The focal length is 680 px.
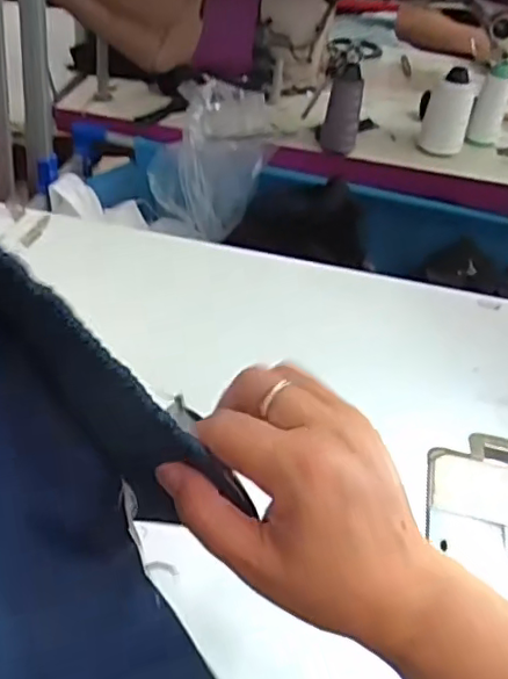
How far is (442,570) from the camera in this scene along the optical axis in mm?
279

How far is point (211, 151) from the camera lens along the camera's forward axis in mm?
793

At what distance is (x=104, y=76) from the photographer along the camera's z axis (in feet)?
3.240

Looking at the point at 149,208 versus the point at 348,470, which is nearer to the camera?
the point at 348,470

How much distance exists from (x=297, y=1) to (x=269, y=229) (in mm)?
385

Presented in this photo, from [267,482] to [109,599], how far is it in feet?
0.419

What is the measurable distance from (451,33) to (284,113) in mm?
478

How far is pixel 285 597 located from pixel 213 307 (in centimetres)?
42.5

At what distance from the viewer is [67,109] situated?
3.294 feet

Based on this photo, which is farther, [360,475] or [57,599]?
[57,599]

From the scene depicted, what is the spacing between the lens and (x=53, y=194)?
0.881 metres

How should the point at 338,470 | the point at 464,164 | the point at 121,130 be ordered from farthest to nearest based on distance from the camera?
the point at 464,164 > the point at 121,130 > the point at 338,470

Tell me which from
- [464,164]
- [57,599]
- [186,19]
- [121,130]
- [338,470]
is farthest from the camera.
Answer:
[464,164]

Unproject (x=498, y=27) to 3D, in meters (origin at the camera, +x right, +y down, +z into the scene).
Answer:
(0.370, -0.472, 1.062)

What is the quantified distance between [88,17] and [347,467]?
2.584 feet

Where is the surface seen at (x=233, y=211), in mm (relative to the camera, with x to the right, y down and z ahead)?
(-28, -175, 942)

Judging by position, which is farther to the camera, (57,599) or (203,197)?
(203,197)

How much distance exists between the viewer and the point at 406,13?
1.381 metres

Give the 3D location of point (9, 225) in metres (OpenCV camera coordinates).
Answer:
(-0.267, -0.124, 0.743)

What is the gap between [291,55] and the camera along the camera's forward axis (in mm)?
1120

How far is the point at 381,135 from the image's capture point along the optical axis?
1.023m

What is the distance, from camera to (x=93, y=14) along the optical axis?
85.6cm

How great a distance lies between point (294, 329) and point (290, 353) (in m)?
0.023
